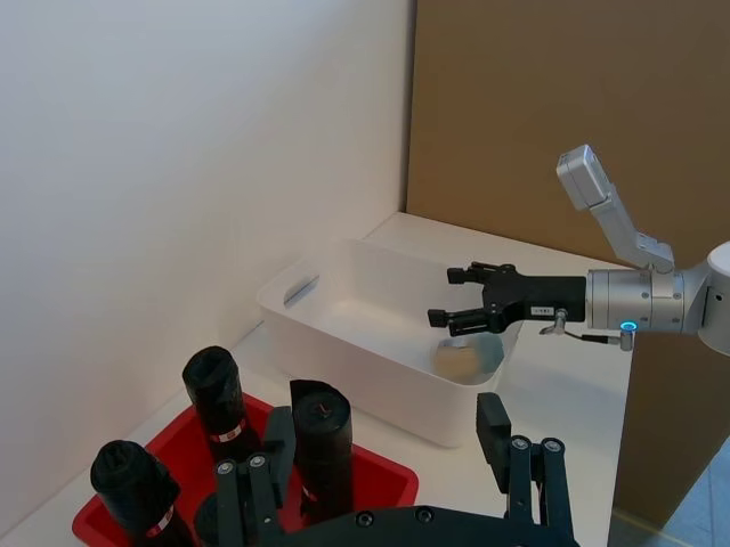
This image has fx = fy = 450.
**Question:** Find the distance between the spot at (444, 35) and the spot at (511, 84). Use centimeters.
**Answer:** Looks like 15.0 centimeters.

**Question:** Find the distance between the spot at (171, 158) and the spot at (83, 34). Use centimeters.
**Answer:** Looks like 13.3 centimeters.

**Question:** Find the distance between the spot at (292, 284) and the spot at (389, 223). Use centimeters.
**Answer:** Looks like 39.0 centimeters.

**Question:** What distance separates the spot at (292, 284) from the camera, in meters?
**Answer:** Roughly 0.611 meters.

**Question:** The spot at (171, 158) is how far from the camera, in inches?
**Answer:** That's 18.6 inches.

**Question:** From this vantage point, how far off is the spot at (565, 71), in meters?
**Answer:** It's roughly 0.726 meters from the lens.

